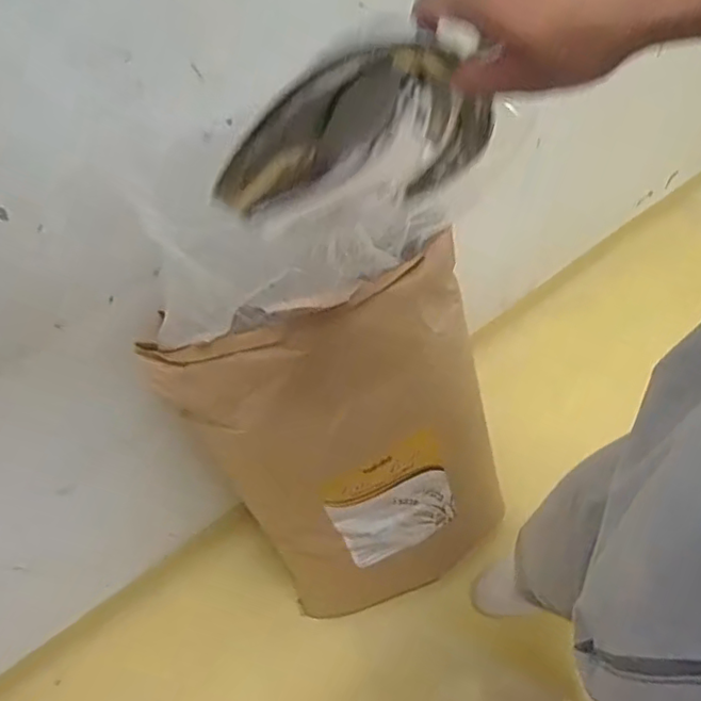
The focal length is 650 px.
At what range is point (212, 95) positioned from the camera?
2.357 feet

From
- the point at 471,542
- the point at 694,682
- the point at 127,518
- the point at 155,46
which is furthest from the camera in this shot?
the point at 471,542

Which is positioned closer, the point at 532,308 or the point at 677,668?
the point at 677,668

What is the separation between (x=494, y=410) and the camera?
4.468 feet

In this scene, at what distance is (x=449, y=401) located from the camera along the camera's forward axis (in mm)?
1004

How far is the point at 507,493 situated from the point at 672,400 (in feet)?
2.98

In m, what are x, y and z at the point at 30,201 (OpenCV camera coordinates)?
(-0.285, -0.129, 0.689)

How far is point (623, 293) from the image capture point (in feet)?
5.13

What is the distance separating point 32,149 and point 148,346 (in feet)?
0.82

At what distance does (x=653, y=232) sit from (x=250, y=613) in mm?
1340

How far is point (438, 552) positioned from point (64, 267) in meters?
0.90

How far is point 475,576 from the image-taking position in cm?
127.7

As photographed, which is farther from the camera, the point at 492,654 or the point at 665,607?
the point at 492,654

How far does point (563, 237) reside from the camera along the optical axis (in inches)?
69.03

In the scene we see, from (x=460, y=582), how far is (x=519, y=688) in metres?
0.29

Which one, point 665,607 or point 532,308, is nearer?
point 665,607

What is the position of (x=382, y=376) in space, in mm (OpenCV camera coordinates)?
(51, 41, 881)

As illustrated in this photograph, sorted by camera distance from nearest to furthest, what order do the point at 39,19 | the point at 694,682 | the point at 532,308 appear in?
the point at 694,682
the point at 39,19
the point at 532,308

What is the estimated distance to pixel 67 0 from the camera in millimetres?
592

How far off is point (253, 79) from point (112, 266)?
0.25m

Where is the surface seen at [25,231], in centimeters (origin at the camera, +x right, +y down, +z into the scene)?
(-29.9, -10.5, 70.8)

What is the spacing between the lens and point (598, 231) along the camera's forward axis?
1731 mm

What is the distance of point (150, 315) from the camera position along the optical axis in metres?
0.86
